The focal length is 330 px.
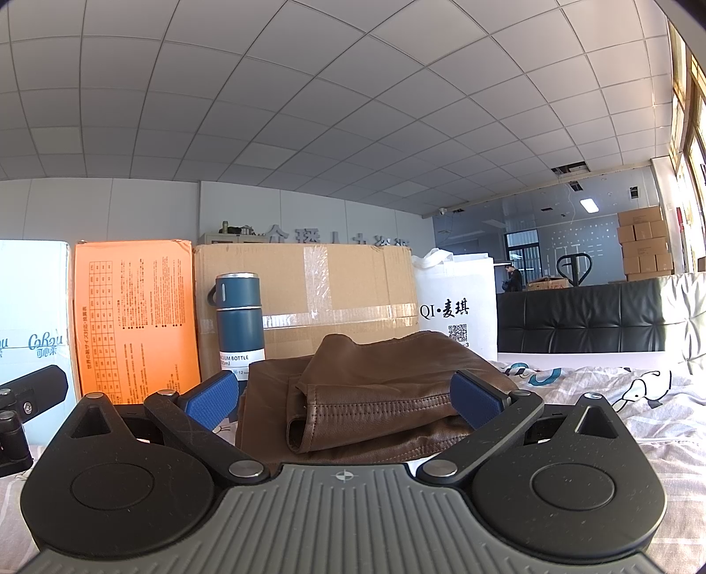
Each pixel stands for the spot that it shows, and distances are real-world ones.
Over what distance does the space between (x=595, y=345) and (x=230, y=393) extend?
1.566 meters

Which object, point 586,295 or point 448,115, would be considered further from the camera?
point 448,115

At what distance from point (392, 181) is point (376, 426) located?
14.713 feet

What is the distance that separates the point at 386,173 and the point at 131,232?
3245 mm

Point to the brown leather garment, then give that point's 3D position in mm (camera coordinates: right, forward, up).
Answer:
[375, 393], at (24, 230, -71)

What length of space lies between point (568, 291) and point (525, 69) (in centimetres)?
182.2

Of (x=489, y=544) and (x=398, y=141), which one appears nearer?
(x=489, y=544)

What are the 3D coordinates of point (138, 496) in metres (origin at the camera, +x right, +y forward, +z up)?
(-0.036, 0.042, -0.036)

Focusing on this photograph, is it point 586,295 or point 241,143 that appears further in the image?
point 241,143

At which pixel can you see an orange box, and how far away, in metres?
[133,314], 0.406 metres

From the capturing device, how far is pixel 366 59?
1902 mm

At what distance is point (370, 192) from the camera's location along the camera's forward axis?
185.21 inches

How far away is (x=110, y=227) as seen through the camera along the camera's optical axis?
10.144 feet

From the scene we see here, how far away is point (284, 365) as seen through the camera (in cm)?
36.3

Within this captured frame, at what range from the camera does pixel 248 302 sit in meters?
0.421

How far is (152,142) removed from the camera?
2613 mm

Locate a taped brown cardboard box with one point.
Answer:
(318, 292)

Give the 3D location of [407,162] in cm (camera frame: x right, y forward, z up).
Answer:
(79.0, 375.0, 161.1)

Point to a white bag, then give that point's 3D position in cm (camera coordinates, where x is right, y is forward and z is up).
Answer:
[459, 305], at (25.6, 69.3, -2.3)

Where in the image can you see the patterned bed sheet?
(618,398)

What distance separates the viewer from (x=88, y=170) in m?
2.742

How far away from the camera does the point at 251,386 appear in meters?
0.315
